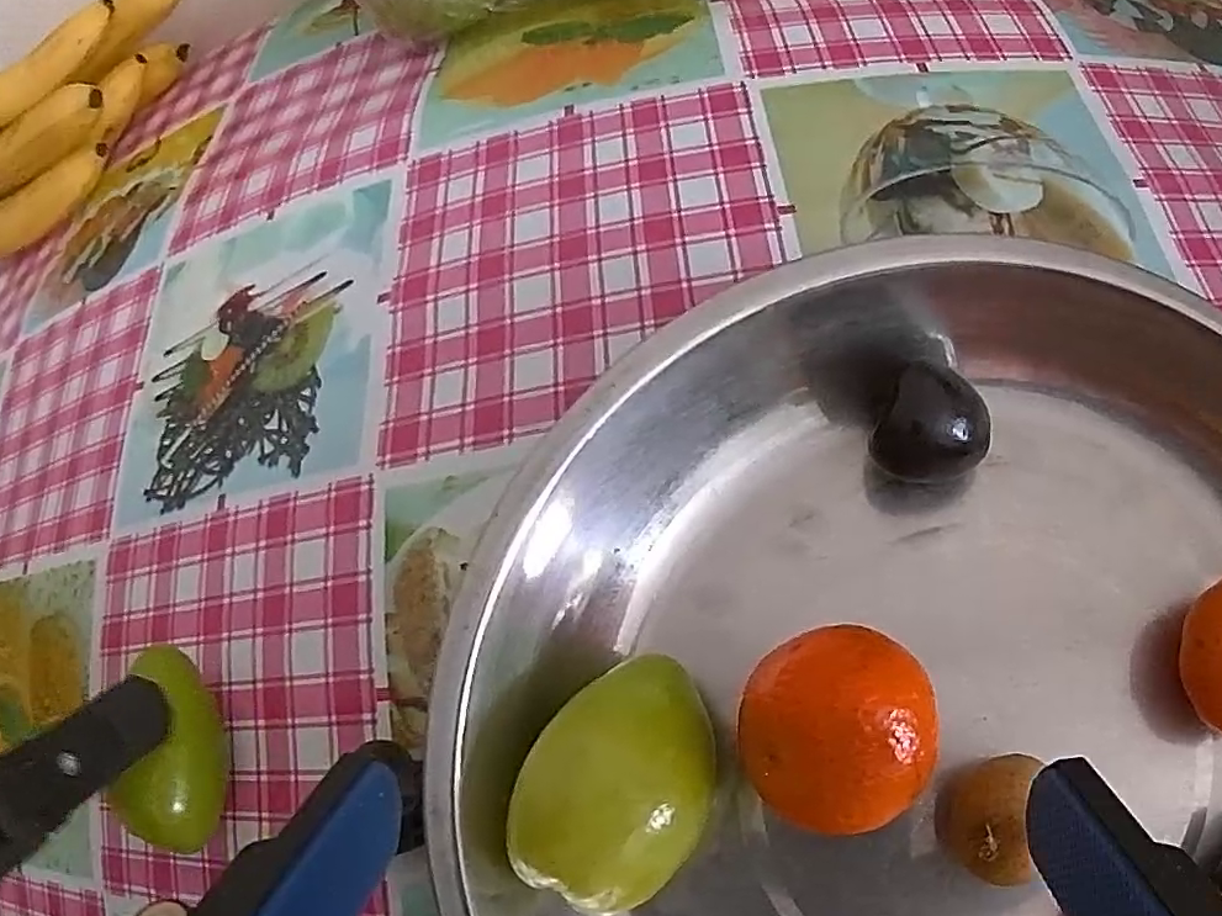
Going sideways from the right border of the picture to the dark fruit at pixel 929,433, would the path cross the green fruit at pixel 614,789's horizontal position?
no

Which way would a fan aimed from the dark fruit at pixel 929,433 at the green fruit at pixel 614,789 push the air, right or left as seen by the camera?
left

